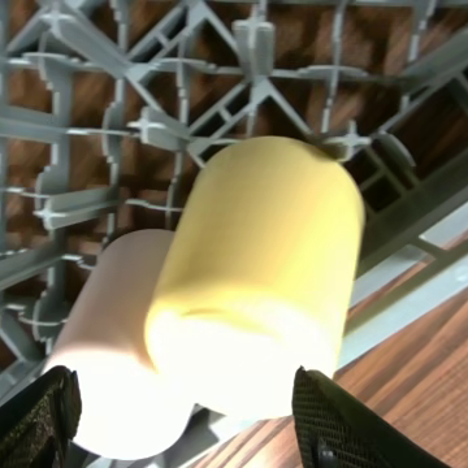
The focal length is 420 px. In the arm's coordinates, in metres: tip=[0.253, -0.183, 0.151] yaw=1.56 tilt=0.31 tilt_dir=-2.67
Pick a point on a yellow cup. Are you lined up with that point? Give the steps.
Yellow cup: pixel (246, 319)
Where the gripper would land: (203, 327)
Offset right in the image ~ 0.013 m
Offset up in the image ~ 0.004 m
Image right, in the arm's axes = (cos(yaw), sin(yaw)) = (cos(1.56), sin(1.56)) = (0.011, 1.000)
Image up, in the arm's axes = (-sin(yaw), cos(yaw)) = (-1.000, 0.011)
Move = offset right * image right + offset up * image up = 0.013 * (0.011, 1.000) + 0.004 * (-1.000, 0.011) = (-0.004, 0.013) m
Target = tip + move = (0.253, -0.183) + (-0.004, 0.013) = (0.249, -0.170) m
Distance to move = sqrt((-0.004)**2 + 0.013**2) = 0.014 m
Lined up (within 0.02 m)? 0.014 < 0.02, so yes
